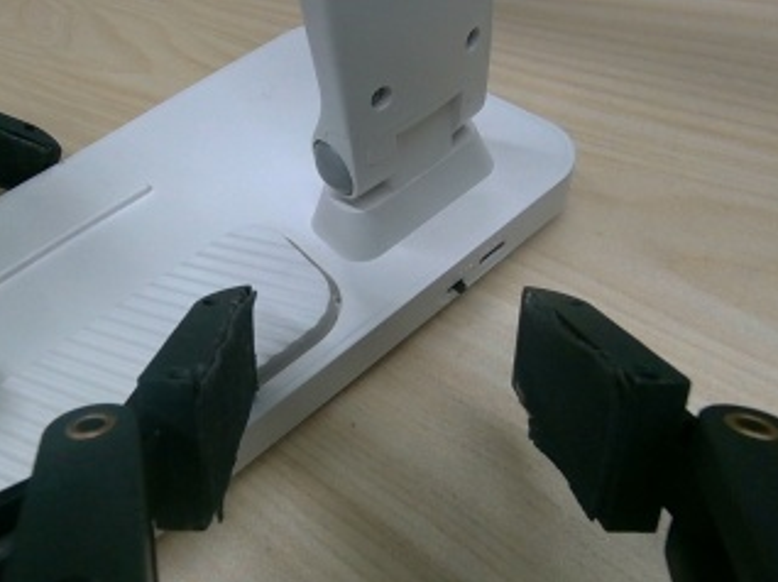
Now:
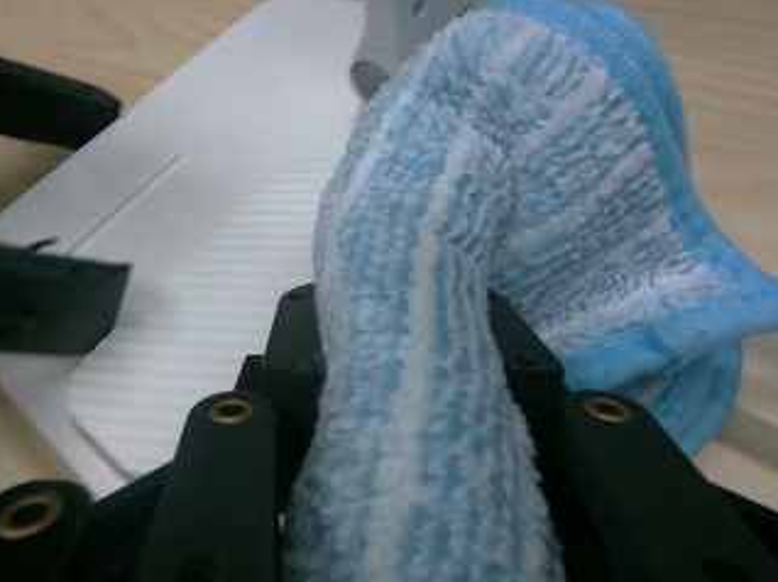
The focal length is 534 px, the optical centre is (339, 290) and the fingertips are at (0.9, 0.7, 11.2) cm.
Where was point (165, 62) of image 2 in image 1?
[173, 88]
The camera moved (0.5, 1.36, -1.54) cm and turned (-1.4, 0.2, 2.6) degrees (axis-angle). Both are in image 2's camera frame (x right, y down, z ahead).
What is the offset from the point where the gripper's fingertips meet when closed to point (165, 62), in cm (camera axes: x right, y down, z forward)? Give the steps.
In image 1: (173, 88)
Lens distortion: small
With the camera's turn undone = (173, 88) rotated by (1.4, -0.2, -2.6) degrees = (160, 81)
Shift in y = 81 − 62 = 19 px
Pixels from centre = 81 − 290 = -209 px
Depth = (focal length × move down − pixels from centre × move ahead) / shift = (534 × 1.36 − (-209) × (-1.54)) / 19 = (726.24 − 321.86) / 19 = 404.38 / 19 = 21.3 cm
Right of the camera = (x − centre x) × depth / focal length = (165 − 339) × 21.3 / 534 = -6.9 cm
Down from the camera = (y − centre y) × depth / focal length = (62 − 290) × 21.3 / 534 = -9.1 cm
Offset = (right, down, depth) − fingertips = (-6.9, -9.1, 21.3) − (0.9, 0.7, 11.2) = (-7.8, -9.8, 10.1) cm
Between the fingers? no
